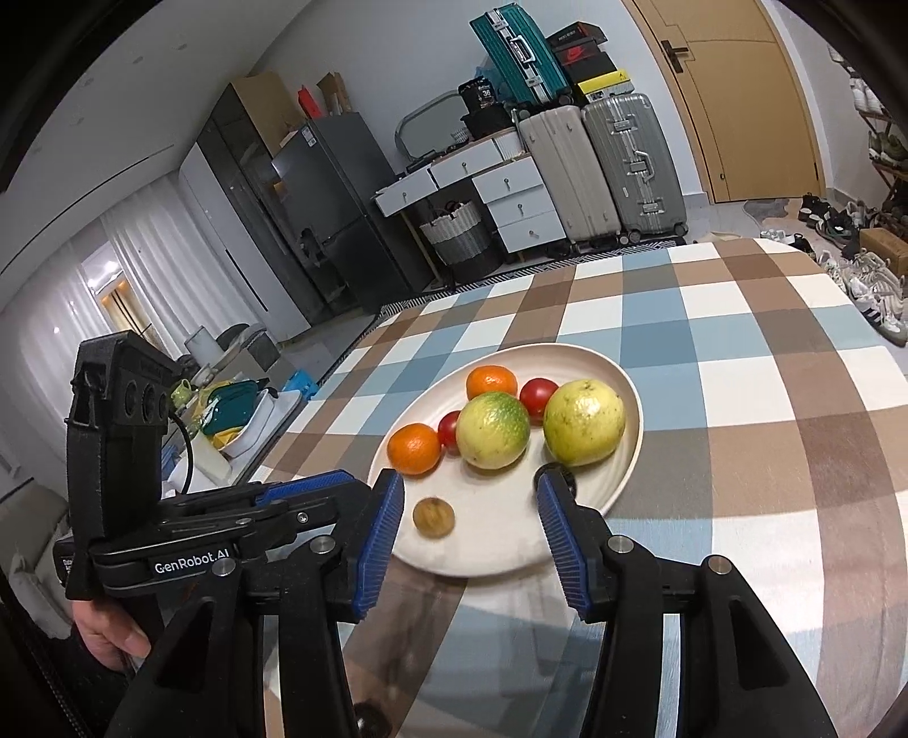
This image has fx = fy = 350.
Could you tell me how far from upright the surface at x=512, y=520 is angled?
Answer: around 89 degrees
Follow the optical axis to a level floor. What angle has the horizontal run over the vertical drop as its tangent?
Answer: around 62 degrees
